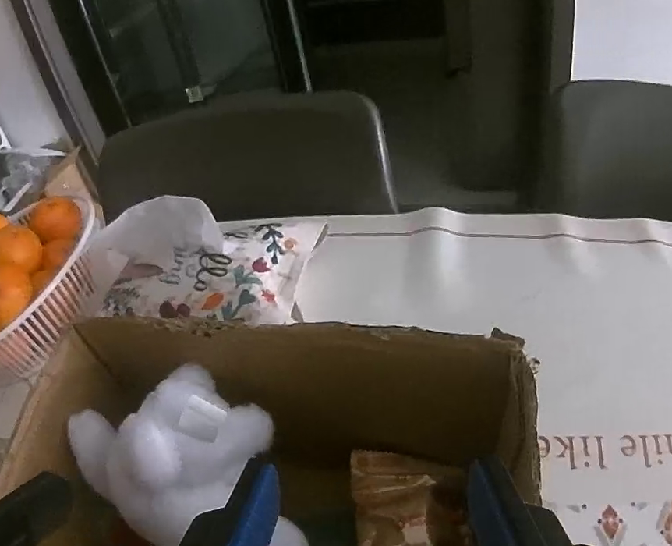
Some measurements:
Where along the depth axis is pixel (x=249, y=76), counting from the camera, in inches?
Pixel (x=249, y=76) sits about 54.5in away.
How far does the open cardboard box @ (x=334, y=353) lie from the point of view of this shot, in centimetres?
Approximately 20.2cm.
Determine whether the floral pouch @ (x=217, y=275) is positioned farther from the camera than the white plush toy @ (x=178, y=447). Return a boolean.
true
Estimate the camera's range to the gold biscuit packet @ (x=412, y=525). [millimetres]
Close to 213mm.
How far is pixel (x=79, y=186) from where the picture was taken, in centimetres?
It's about 155.4cm away.
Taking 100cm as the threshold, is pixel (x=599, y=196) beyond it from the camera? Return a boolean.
false
